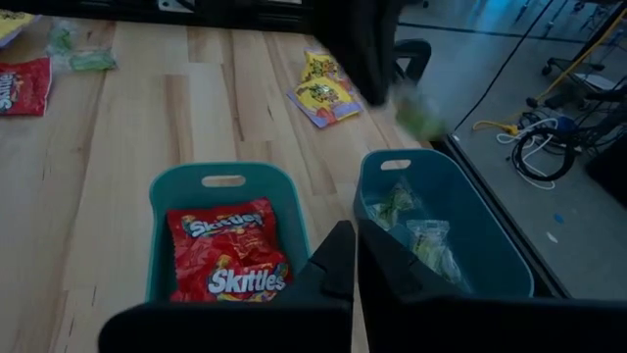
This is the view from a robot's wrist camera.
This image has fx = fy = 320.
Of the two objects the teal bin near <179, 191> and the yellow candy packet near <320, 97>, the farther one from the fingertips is the yellow candy packet.
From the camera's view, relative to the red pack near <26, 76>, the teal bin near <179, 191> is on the right.
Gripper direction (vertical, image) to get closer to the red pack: up.
